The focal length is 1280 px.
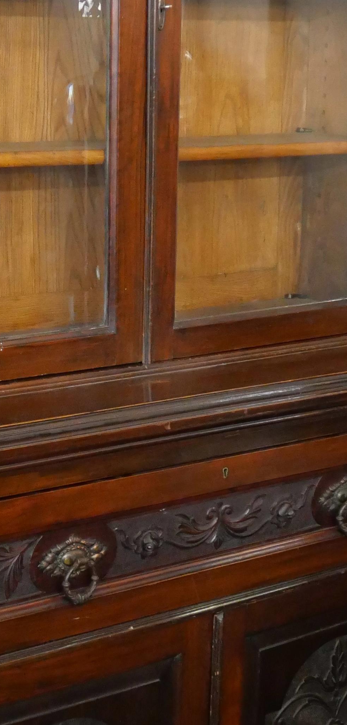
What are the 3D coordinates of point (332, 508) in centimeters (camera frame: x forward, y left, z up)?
(182, -22, -20)

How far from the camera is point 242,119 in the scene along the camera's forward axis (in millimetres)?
1862

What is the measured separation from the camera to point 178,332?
175 centimetres

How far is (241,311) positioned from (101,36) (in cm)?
45

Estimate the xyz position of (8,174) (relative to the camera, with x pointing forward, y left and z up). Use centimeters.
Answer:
(166, 22, 25)

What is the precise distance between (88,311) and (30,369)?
0.39 ft

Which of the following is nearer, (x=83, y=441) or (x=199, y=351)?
(x=83, y=441)

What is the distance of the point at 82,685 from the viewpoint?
1.61m

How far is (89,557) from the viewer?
1555mm

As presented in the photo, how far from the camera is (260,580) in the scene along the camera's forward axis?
69.3 inches

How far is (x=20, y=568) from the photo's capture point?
4.96ft

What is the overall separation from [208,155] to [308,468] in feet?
1.50

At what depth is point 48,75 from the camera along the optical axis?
1.65 metres

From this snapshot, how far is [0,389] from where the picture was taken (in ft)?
5.20

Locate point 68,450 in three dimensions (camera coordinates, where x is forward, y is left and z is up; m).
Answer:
(1.48, 0.12, -0.10)

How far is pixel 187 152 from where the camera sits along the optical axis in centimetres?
175

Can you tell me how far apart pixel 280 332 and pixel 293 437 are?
0.62 ft

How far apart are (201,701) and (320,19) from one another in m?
0.99

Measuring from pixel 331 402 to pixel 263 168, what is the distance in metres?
0.38
